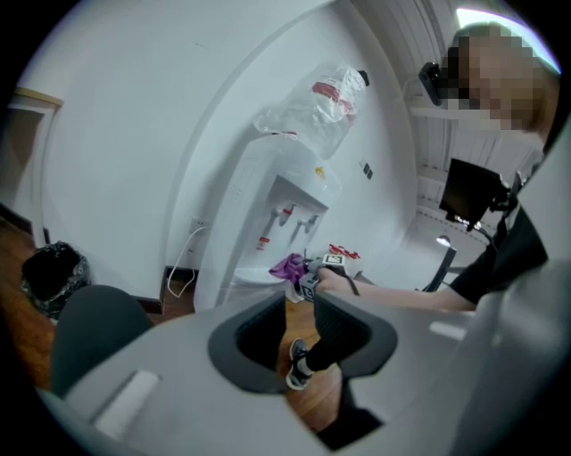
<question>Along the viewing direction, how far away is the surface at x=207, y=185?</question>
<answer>Around 563 millimetres.</answer>
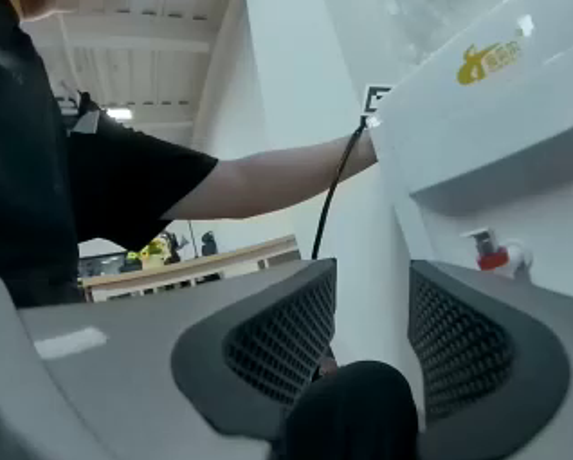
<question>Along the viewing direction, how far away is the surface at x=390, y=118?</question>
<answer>Around 223 millimetres.</answer>
